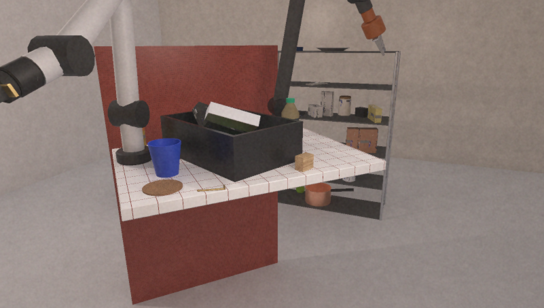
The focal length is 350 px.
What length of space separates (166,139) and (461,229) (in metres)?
2.105

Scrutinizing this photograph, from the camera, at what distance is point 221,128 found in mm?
1114

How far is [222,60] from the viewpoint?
1.520 meters

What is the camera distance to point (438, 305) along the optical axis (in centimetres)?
163.5

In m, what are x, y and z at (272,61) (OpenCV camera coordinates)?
(0.000, -0.427, 1.620)

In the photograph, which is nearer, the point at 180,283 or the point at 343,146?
the point at 343,146

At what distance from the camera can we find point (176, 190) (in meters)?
0.839

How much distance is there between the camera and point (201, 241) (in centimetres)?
171.4

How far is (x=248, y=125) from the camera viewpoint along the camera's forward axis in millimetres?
1044

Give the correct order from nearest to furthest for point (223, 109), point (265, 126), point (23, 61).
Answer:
1. point (23, 61)
2. point (223, 109)
3. point (265, 126)

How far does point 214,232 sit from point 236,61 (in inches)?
32.66

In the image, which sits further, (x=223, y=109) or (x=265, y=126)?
(x=265, y=126)

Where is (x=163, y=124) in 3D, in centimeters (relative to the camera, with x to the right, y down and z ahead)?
(-34.8, -9.4, 112.0)

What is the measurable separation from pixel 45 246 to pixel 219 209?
1.231 m

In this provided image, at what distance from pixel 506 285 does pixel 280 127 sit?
1587mm

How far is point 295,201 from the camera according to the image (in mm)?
2701

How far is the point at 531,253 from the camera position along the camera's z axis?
204.0 cm

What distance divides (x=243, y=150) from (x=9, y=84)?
49.2cm

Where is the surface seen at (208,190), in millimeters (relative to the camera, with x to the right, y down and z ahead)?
(-154, 89, 844)

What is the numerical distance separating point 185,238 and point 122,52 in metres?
0.989

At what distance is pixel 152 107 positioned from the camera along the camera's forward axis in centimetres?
144.6

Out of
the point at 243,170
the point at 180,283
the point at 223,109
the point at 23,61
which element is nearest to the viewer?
the point at 23,61
